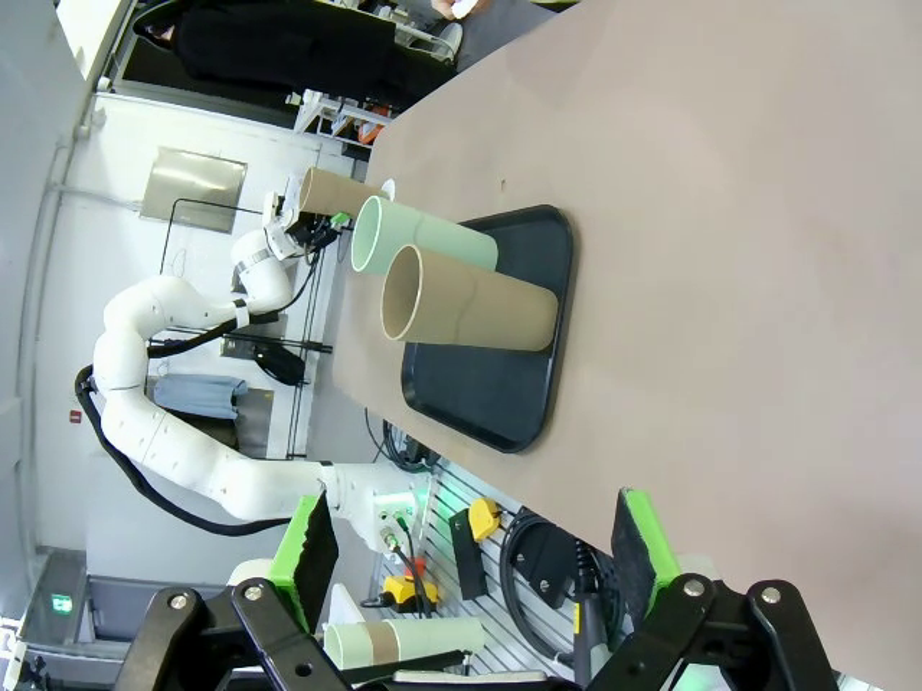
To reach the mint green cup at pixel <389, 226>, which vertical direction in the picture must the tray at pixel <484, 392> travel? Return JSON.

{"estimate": "up"}

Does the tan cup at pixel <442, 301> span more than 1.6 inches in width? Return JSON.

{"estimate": true}

